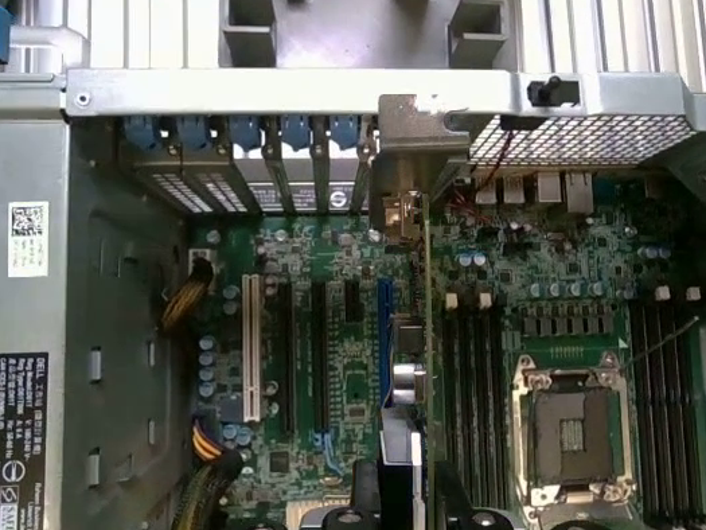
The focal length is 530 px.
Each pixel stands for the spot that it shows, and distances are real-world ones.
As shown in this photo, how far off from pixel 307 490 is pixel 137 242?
175 millimetres

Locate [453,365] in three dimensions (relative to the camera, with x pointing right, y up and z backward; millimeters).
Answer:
(63, -62, -327)

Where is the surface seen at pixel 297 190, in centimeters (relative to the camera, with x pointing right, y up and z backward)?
(-2.9, 3.9, -28.0)

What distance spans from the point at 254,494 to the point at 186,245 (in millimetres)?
155

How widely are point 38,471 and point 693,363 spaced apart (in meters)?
0.37

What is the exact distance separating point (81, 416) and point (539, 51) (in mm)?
371

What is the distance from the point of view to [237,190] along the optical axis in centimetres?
27.3

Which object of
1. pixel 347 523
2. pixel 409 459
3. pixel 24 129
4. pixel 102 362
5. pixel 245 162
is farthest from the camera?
pixel 245 162

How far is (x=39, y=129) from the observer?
0.599ft

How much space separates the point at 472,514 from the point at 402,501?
0.071 ft

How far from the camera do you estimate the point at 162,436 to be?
0.908ft

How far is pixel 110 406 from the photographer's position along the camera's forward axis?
0.21m

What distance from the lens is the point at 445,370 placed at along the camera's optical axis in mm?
327

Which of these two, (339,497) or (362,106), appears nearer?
(362,106)

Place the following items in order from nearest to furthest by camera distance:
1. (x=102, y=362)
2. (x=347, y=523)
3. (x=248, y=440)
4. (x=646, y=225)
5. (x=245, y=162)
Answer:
(x=347, y=523), (x=102, y=362), (x=245, y=162), (x=248, y=440), (x=646, y=225)

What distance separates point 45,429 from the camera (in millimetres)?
173

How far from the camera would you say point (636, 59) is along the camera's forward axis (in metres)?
0.39

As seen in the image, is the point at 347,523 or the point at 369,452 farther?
the point at 369,452

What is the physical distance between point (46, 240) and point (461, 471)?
0.26 meters

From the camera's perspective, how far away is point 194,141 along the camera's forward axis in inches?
8.49

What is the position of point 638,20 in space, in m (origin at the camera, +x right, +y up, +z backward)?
(0.216, 0.185, -0.395)

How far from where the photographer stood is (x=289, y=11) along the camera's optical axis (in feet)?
1.21

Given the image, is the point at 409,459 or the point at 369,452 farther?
the point at 369,452
